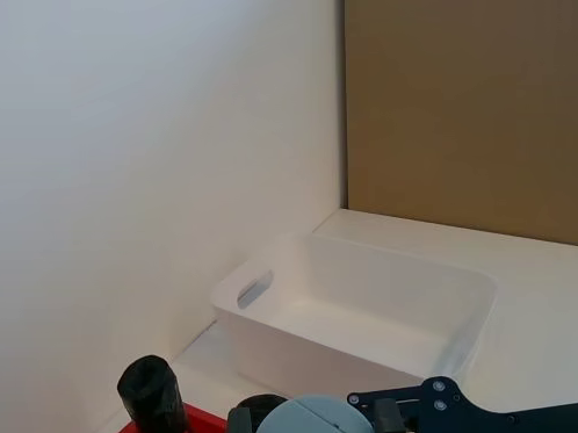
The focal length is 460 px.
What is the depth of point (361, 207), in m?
0.97
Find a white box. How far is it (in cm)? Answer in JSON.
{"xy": [323, 314], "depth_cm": 67.3}
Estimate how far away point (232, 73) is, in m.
0.62
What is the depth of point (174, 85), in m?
0.53
